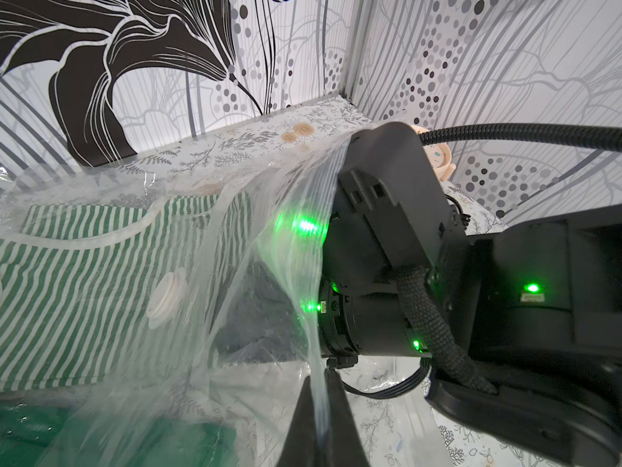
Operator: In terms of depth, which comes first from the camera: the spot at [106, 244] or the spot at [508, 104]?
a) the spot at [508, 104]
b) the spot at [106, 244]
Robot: b) the spot at [106, 244]
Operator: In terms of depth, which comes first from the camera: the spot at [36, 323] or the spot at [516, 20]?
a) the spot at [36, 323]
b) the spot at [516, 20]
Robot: a) the spot at [36, 323]
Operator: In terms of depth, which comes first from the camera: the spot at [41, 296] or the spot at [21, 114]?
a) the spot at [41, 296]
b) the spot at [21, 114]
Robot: a) the spot at [41, 296]
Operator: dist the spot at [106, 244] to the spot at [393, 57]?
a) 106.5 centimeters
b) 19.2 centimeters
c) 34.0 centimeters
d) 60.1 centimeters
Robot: d) 60.1 centimeters
